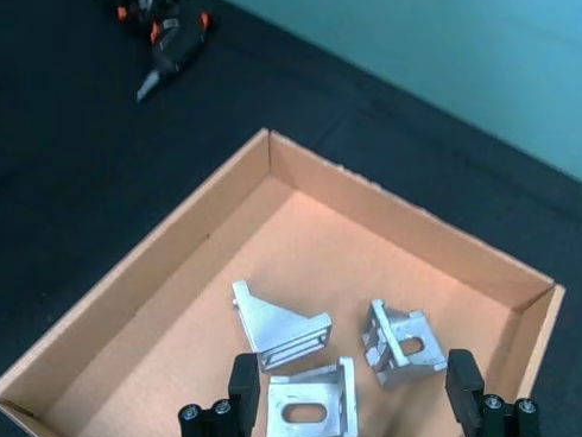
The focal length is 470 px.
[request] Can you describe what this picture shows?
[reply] Black gripper fingers reach over an open cardboard box holding three silver metal brackets, with a black and orange tool lying on the dark cloth behind it.
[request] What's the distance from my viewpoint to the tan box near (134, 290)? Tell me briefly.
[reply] About 260 mm.
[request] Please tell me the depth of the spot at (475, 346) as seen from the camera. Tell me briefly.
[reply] The depth is 267 mm.
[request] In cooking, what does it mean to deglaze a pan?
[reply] Adding liquid to loosen browned bits
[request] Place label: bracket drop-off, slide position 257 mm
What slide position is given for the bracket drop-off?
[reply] The slide position for the bracket drop-off is 257 mm.
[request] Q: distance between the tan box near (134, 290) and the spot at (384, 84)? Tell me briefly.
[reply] Roughly 263 mm in a straight line.
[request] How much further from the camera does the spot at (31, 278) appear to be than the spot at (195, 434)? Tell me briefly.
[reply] Just about 151 mm.
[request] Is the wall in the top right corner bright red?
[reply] No, the surface in the top right corner is a pale blue-green.
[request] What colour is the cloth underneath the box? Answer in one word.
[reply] Black
